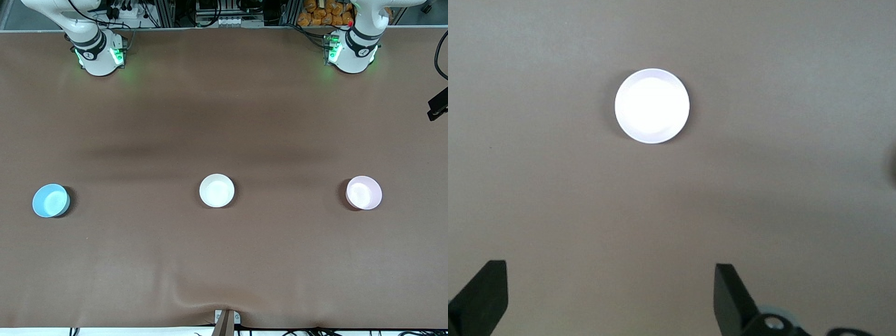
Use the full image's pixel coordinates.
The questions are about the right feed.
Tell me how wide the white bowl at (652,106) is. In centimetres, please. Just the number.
12.5
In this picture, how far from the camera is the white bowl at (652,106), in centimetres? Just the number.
60.1
